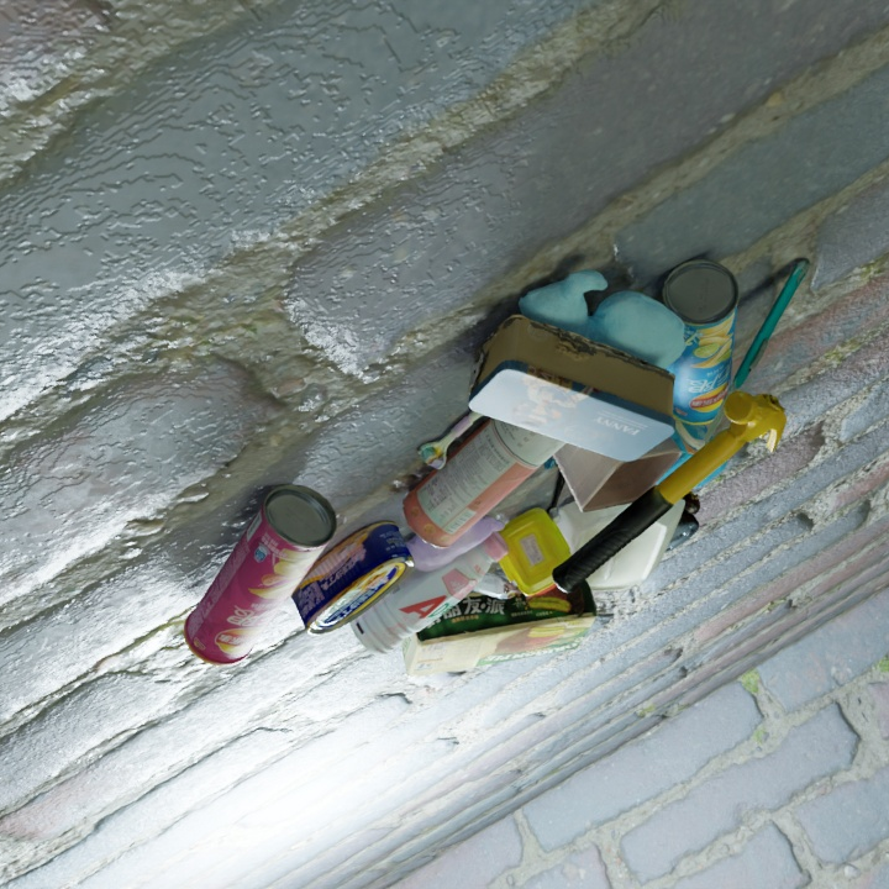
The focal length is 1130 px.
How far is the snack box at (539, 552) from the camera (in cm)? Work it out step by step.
Endpoints: (510, 520), (554, 588)
True size: about 9.7 cm
Apparent size = sqrt((554 - 510)^2 + (588 - 520)^2) = 81 px
Depth = focal length * true size / apparent size = 1130 * 9.7 / 81 = 135.3 cm
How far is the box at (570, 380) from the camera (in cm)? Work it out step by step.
Endpoints: (478, 363), (673, 428)
True size: about 17.8 cm
Apparent size = sqrt((673 - 478)^2 + (428 - 363)^2) = 206 px
Depth = focal length * true size / apparent size = 1130 * 17.8 / 206 = 97.6 cm
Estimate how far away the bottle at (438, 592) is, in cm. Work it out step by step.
Endpoints: (362, 645), (502, 537)
True size: about 20.3 cm
Apparent size = sqrt((502 - 362)^2 + (645 - 537)^2) = 177 px
Depth = focal length * true size / apparent size = 1130 * 20.3 / 177 = 129.6 cm
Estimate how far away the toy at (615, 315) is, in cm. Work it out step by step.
Endpoints: (526, 293), (683, 352)
True size: about 14.7 cm
Apparent size = sqrt((683 - 526)^2 + (352 - 293)^2) = 168 px
Depth = focal length * true size / apparent size = 1130 * 14.7 / 168 = 98.9 cm
